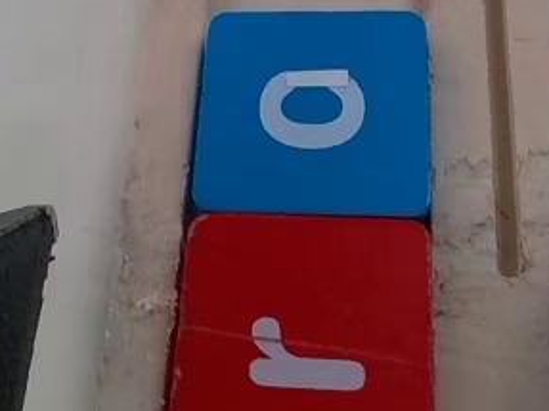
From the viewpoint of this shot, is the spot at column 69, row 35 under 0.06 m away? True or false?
False

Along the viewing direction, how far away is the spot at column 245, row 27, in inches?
Approx. 4.2 in

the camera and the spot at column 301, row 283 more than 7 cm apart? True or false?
True

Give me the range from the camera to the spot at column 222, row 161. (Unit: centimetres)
Approx. 9.9 cm

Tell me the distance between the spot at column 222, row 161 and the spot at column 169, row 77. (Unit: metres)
Approx. 0.018 m

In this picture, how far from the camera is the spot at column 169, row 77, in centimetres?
Approx. 10.9 cm

